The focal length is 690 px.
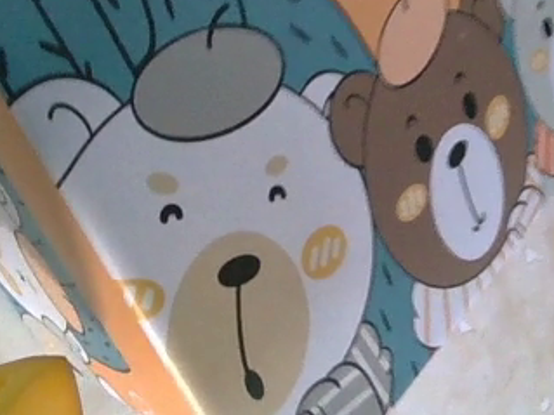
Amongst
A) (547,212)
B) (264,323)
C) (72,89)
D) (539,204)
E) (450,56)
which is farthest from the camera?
(547,212)

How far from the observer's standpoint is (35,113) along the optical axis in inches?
2.89

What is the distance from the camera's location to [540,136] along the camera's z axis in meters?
0.140

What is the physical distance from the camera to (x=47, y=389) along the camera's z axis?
9.0cm

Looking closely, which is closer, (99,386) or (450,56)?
(450,56)

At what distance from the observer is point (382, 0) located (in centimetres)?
10.4

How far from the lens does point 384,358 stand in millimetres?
113

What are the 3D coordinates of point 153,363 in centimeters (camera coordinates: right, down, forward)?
(-1.6, 2.0, 9.1)

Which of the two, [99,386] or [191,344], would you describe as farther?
[99,386]

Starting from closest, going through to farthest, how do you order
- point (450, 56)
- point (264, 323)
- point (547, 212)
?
point (264, 323) → point (450, 56) → point (547, 212)

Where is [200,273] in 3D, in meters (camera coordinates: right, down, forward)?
(-0.009, 0.008, 0.088)

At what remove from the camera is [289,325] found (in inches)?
3.87

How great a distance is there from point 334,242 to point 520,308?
0.208 metres

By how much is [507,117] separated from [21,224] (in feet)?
0.295

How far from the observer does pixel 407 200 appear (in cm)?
11.3

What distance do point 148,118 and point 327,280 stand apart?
3.8 cm

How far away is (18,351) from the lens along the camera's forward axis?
0.149 metres

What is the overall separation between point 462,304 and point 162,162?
0.068 meters

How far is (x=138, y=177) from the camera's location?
0.081m

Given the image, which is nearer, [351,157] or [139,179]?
[139,179]

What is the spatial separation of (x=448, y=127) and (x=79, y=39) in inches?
2.68

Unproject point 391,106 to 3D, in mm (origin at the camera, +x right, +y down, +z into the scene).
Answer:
(18, -16, 108)

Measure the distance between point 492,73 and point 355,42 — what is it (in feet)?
0.127
